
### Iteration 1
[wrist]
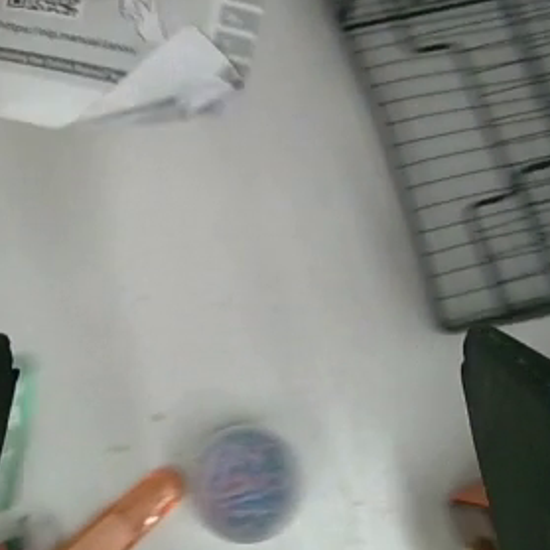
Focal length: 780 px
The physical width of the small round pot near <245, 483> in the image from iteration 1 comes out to 56 millimetres.

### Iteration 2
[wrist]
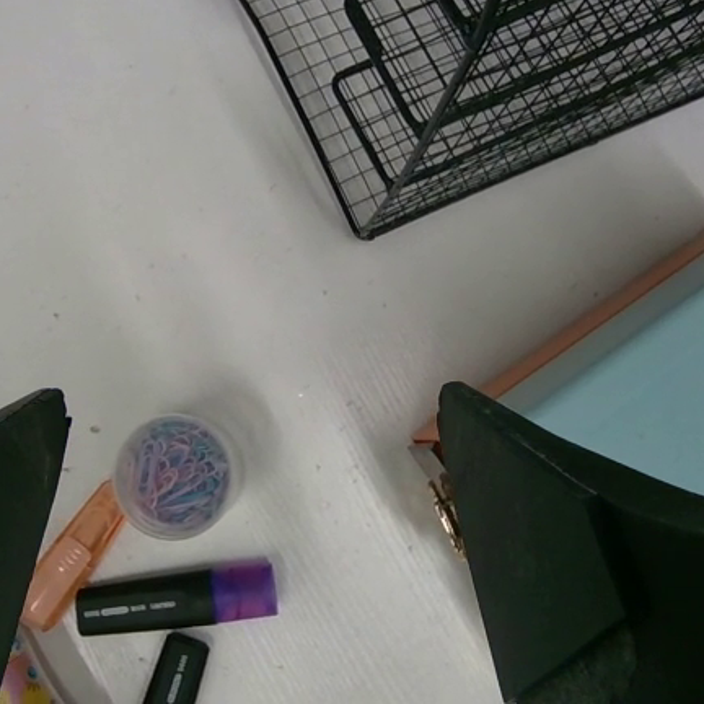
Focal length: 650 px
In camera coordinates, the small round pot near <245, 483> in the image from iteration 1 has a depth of 404 millimetres.
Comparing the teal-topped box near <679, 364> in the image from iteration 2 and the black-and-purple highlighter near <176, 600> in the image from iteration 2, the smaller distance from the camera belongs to the teal-topped box.
